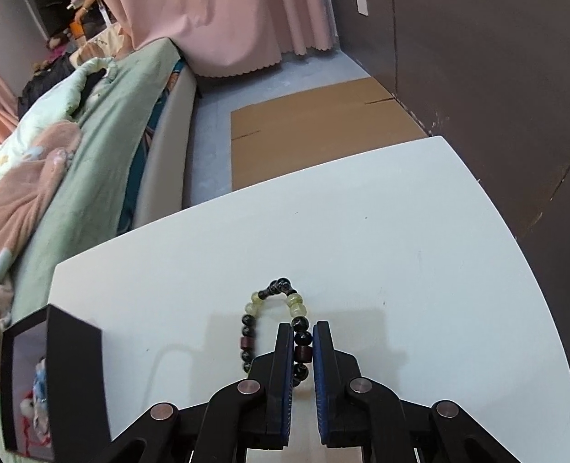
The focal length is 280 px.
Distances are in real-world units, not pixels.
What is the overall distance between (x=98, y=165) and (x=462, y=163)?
0.54m

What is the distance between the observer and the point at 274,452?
4.72 inches

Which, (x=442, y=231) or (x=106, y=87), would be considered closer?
(x=442, y=231)

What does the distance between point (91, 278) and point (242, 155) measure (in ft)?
2.71

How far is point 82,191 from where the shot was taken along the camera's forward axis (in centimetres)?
37.6

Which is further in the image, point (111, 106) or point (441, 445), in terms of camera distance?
point (111, 106)

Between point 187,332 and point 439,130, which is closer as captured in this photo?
point 187,332

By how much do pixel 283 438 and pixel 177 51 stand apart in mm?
1479

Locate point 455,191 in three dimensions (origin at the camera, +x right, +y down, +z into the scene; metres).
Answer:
(0.124, -0.033, 0.179)

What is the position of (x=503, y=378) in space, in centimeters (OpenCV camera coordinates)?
(12.1, 7.8, 10.4)

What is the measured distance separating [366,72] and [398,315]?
1357 millimetres

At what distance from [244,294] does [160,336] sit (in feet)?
0.23

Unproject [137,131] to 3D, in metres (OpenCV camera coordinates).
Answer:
(-0.366, -0.255, 0.606)

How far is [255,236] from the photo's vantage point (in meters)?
0.20

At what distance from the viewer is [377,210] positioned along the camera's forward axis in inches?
7.41

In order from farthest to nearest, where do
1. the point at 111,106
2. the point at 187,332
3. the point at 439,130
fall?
the point at 439,130 > the point at 111,106 > the point at 187,332

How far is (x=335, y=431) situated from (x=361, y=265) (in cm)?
11.9

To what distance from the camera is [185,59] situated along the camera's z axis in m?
1.13

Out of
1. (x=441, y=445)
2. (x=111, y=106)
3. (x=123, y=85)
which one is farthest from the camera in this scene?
(x=123, y=85)

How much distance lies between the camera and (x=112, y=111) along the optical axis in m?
0.54

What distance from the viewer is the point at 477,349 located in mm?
120

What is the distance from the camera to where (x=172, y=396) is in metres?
0.15

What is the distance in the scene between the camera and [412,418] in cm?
6.1
